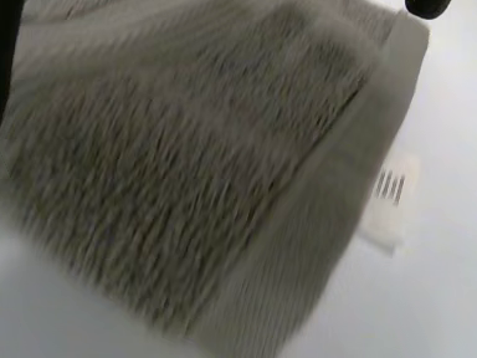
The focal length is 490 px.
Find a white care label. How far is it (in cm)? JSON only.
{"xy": [389, 209], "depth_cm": 17.6}
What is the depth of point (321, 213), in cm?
16.4
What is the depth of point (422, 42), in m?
0.28
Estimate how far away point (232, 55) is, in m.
0.20
